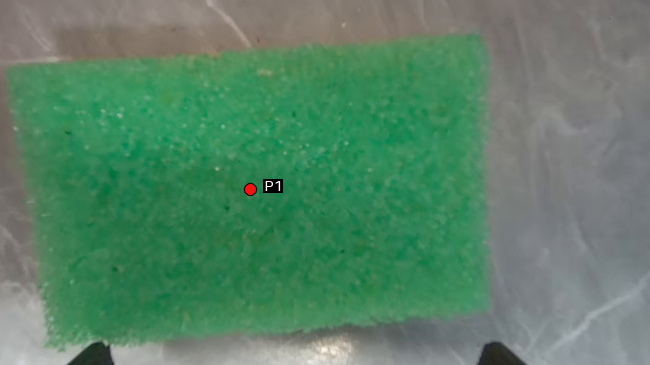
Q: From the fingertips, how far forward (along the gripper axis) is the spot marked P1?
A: 1.2 in
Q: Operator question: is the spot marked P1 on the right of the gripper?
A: no
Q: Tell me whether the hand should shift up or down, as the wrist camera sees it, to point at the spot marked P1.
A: up
